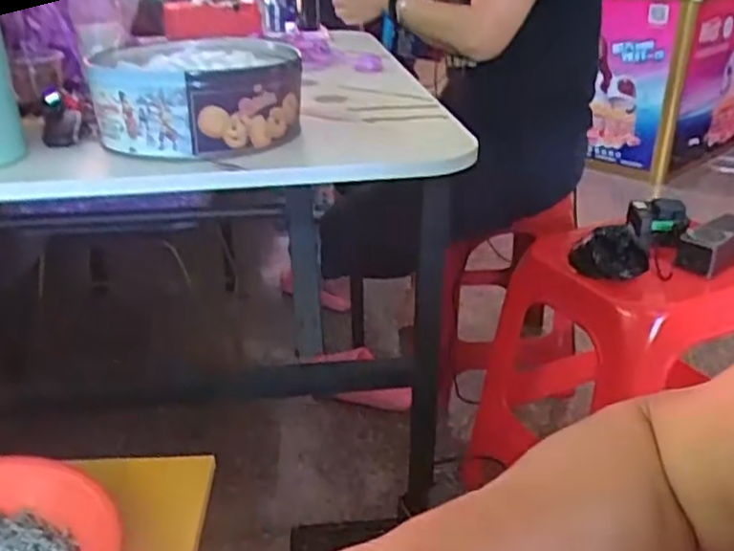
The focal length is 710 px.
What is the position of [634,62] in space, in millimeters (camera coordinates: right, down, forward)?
(883, -703, 2347)

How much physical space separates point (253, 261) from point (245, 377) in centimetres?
43.0

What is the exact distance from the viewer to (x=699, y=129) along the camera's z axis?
2466 millimetres

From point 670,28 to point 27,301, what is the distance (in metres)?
2.002

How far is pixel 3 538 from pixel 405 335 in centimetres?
108.7

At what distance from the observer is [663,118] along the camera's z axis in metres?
2.274

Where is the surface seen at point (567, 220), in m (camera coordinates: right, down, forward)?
(0.377, -0.103, 1.336)

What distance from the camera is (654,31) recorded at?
90.58 inches

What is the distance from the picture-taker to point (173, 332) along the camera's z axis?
1.949m

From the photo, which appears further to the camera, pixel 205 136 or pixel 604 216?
pixel 604 216

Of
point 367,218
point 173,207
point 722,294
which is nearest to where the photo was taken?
point 173,207

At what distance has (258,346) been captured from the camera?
79.86 inches

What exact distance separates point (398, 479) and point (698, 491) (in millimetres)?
935

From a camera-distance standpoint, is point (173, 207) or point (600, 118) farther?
point (600, 118)

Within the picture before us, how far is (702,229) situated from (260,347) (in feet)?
4.491

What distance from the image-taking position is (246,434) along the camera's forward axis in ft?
4.697

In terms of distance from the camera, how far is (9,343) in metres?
1.409

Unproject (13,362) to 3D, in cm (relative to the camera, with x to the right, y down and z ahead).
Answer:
(-68.7, 16.8, 138.1)

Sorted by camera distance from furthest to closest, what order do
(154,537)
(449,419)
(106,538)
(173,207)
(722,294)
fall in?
1. (449,419)
2. (722,294)
3. (173,207)
4. (154,537)
5. (106,538)

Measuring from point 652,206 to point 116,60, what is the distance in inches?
28.78

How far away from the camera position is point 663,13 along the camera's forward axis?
7.378ft

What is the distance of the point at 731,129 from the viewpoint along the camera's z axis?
261.8cm

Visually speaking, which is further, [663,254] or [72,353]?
[72,353]
